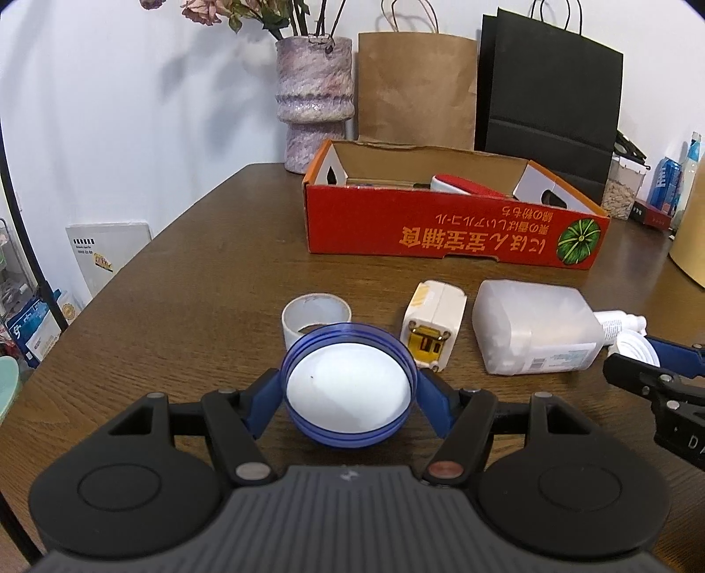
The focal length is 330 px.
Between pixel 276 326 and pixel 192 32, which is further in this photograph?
pixel 192 32

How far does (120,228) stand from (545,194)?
1009 mm

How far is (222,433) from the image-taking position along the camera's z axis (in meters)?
0.073

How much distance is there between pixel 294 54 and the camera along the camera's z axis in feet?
1.296

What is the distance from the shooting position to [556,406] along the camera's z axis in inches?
3.28

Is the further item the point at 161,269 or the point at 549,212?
the point at 161,269

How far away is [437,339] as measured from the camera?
0.602ft

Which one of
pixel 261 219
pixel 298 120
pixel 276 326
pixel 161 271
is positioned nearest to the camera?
pixel 276 326

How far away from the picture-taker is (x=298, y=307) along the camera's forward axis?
21.6 centimetres

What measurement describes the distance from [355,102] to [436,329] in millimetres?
512

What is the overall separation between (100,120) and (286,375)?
90.2cm

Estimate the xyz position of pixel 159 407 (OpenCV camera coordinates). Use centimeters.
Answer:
(-5.6, 3.3, 8.0)

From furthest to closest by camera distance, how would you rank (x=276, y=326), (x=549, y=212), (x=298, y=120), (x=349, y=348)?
(x=298, y=120)
(x=549, y=212)
(x=276, y=326)
(x=349, y=348)

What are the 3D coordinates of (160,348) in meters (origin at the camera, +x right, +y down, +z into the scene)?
(-0.139, 0.040, 0.209)

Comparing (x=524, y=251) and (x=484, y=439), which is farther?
(x=524, y=251)

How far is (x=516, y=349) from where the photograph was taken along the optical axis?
0.174 metres

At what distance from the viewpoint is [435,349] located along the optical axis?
0.189 meters

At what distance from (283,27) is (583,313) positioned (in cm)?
53.4

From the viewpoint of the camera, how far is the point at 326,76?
418 millimetres

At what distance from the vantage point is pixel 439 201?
10.70 inches

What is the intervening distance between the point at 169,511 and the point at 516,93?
57.9 cm

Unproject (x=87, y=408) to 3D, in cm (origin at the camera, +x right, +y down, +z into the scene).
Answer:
(-17.8, 7.7, 15.8)

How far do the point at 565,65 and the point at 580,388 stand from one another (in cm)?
50.0
